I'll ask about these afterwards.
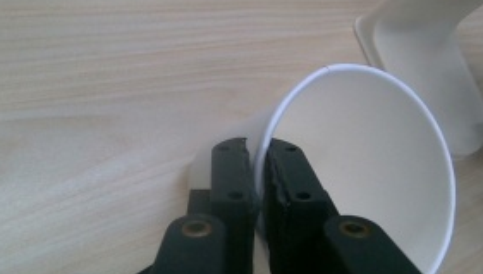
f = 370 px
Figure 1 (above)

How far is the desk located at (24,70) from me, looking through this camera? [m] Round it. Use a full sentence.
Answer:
In this image, the depth of the desk located at (24,70) is roughly 0.18 metres.
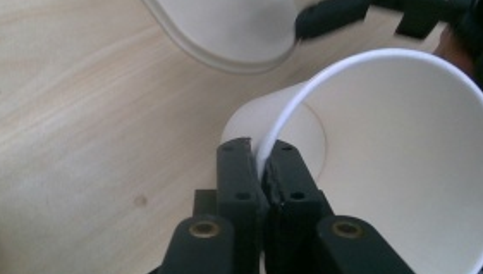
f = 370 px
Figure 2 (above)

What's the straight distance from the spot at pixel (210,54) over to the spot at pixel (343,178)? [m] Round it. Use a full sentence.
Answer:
A straight line from the spot at pixel (210,54) to the spot at pixel (343,178) would be 0.10 metres long.
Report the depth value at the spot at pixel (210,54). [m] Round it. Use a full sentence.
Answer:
The range from the camera to the spot at pixel (210,54) is 0.22 metres.
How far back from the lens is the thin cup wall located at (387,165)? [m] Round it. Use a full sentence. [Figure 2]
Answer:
The distance from the camera to the thin cup wall located at (387,165) is 0.17 metres.
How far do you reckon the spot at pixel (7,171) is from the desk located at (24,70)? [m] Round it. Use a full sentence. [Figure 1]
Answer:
The desk located at (24,70) lies at a distance from the spot at pixel (7,171) of about 0.05 metres.
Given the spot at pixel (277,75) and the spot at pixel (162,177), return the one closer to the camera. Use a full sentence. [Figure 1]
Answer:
The spot at pixel (277,75) and the spot at pixel (162,177) differ in depth, and the closer of them is the spot at pixel (162,177).
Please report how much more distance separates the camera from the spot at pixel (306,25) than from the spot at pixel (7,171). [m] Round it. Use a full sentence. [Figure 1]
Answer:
Measured from the camera, the spot at pixel (306,25) sits behind the spot at pixel (7,171) by 0.12 metres.
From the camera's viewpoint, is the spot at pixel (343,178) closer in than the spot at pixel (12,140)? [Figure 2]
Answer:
No
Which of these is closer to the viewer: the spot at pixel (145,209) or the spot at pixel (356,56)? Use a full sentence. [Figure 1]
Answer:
Of the spot at pixel (145,209) and the spot at pixel (356,56), the shallower in depth is the spot at pixel (145,209).
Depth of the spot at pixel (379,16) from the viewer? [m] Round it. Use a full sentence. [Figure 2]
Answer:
The spot at pixel (379,16) lies at roughly 0.33 metres from the camera.
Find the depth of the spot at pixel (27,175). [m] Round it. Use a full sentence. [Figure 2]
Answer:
The spot at pixel (27,175) lies at roughly 0.16 metres from the camera.
